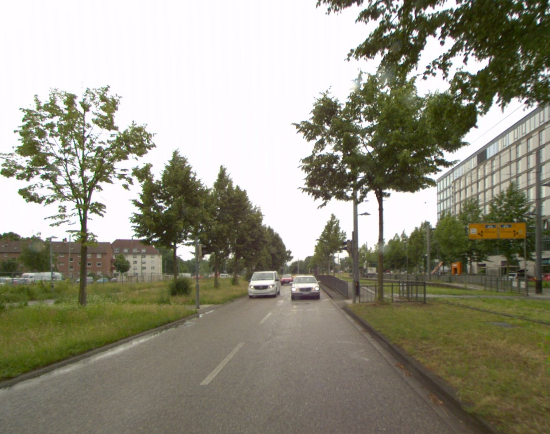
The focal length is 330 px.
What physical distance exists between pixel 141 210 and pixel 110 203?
7.68 metres

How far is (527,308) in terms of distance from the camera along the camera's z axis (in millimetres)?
11509

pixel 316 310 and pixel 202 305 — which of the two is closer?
pixel 316 310

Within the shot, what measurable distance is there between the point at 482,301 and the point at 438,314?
5.34 meters

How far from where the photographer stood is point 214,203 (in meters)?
32.0

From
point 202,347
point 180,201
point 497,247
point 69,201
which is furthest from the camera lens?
point 497,247

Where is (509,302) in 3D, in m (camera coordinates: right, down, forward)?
(10.72, 3.80, 13.91)

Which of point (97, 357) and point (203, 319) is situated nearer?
point (97, 357)

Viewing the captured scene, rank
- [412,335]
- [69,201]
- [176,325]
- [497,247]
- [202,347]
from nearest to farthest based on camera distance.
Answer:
[412,335], [202,347], [176,325], [69,201], [497,247]

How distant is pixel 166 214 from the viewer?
2192 centimetres

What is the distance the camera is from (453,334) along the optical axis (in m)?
6.97

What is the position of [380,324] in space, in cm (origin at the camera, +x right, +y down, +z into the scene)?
(301, 301, 884)

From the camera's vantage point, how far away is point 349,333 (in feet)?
28.0

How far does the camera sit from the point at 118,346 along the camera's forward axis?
8157 mm

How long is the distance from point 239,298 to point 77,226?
11163mm

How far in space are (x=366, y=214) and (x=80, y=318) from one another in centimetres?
1518

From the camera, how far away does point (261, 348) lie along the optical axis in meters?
7.13

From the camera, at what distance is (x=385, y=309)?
470 inches

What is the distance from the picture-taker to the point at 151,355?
23.3 feet

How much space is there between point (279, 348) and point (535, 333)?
624 centimetres

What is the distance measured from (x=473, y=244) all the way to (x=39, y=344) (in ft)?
176

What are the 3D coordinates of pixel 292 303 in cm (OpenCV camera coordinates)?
(101, 481, 1797)

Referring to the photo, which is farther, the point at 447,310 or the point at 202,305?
the point at 202,305
